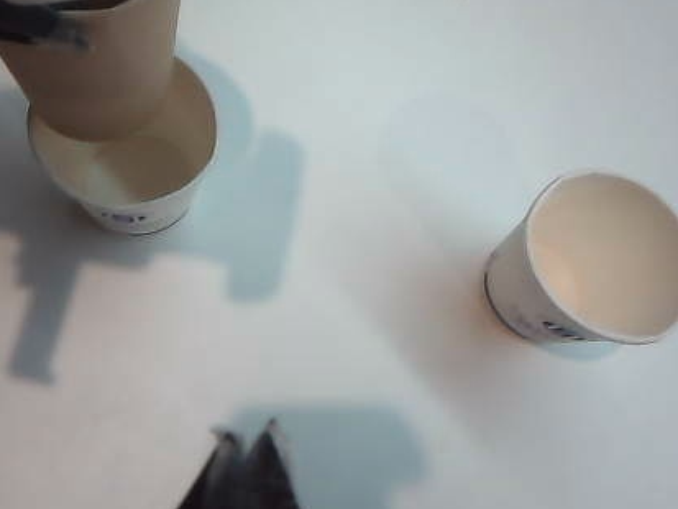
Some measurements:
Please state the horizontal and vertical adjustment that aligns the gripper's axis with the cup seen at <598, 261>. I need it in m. right: 0.144 meters and down: 0.165 meters
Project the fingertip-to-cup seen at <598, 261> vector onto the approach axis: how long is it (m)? 0.234 meters
